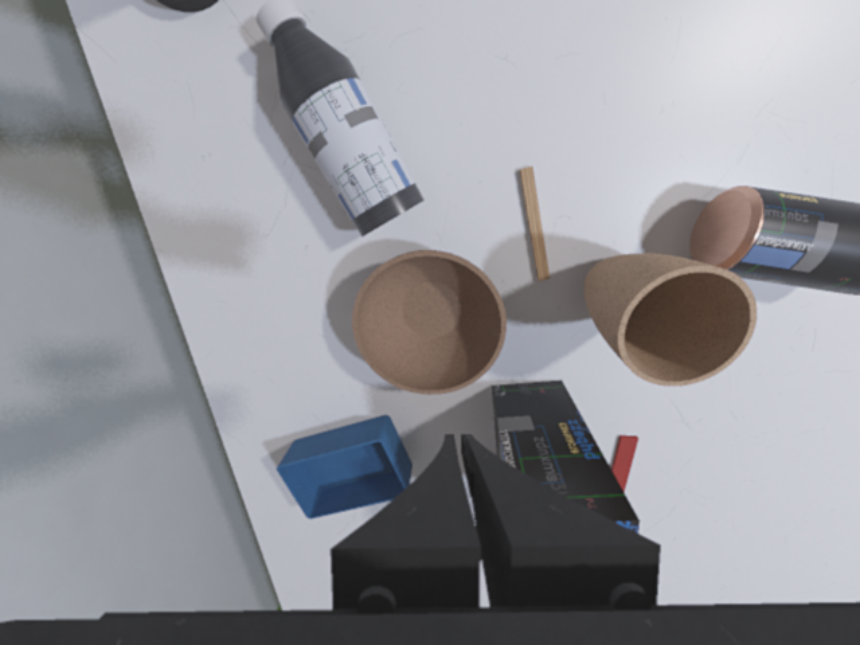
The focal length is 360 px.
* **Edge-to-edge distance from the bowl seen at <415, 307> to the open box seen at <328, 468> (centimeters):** 6.7cm
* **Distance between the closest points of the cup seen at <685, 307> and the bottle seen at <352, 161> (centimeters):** 15.0cm
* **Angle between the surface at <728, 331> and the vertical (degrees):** 1 degree
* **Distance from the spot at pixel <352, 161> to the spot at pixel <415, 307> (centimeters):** 14.2cm
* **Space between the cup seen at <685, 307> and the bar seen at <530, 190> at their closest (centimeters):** 3.0cm
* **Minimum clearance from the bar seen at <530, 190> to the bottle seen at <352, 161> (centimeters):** 8.3cm
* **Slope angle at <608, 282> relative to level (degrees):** 85 degrees
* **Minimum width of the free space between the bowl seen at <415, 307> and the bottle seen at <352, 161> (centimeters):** 2.5cm
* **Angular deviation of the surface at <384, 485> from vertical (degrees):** 0 degrees
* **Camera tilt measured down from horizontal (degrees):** 69 degrees
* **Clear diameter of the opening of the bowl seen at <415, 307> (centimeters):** 12.2cm
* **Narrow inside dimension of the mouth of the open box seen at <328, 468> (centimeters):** 7.4cm
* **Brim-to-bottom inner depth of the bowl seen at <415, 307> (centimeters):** 4.5cm
